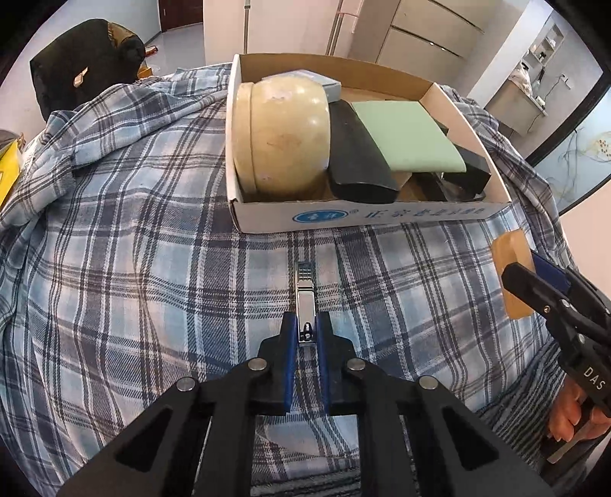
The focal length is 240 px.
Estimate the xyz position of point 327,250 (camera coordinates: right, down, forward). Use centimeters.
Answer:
(1.3, -0.5, 14.7)

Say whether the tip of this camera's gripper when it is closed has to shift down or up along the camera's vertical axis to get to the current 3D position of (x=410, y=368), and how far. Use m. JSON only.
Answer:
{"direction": "down", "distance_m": 0.036}

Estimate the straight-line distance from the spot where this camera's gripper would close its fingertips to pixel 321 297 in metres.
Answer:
0.02

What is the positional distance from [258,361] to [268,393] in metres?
0.01

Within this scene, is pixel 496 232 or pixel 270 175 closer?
pixel 270 175

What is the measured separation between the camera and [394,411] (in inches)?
2.15

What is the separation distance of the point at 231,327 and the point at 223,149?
13.5 centimetres

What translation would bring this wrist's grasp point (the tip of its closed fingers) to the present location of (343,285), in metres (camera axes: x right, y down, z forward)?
(0.024, -0.018, 0.012)

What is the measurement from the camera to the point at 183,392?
0.06 meters

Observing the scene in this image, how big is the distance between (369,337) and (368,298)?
0.95 inches

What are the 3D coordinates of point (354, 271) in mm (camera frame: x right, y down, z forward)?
(31, 8, 147)

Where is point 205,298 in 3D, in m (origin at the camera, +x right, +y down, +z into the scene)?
(-0.058, 0.024, 0.127)

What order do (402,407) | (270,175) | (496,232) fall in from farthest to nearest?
(496,232)
(270,175)
(402,407)

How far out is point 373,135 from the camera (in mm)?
153

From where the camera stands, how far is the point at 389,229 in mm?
162

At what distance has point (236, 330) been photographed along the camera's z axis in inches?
4.85

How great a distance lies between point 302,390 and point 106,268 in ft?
0.50

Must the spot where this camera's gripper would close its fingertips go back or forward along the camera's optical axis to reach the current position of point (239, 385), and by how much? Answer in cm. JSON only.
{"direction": "back", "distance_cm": 6.2}

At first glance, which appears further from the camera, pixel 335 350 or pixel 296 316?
pixel 296 316

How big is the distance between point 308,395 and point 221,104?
0.831 ft

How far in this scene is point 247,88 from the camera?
93 millimetres

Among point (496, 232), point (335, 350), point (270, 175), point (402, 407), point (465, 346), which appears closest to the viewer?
point (402, 407)

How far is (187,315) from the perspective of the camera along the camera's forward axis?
0.12 m

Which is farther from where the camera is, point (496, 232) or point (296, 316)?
point (496, 232)

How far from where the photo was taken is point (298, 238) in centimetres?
14.7

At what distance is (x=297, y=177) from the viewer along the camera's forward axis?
4.45 inches

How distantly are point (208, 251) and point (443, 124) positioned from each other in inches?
11.26
